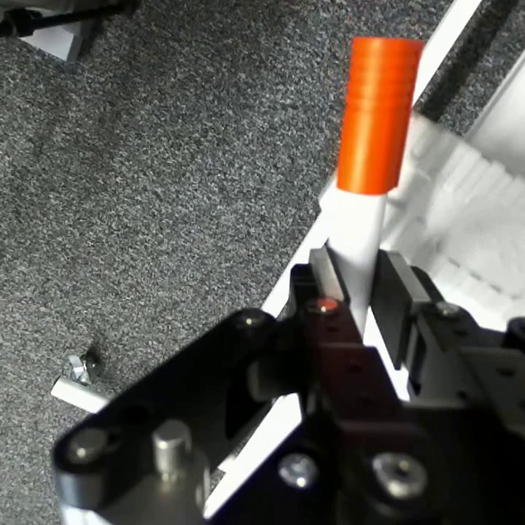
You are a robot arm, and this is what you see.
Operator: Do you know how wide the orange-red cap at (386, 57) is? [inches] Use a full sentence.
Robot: The orange-red cap at (386, 57) is roughly 0.7 inches across.
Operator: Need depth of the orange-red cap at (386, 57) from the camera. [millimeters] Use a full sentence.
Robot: Measured from the camera, the orange-red cap at (386, 57) is 143 millimeters away.
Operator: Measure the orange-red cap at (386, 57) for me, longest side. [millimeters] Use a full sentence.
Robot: The span of the orange-red cap at (386, 57) along its longest direction is 45 millimeters.
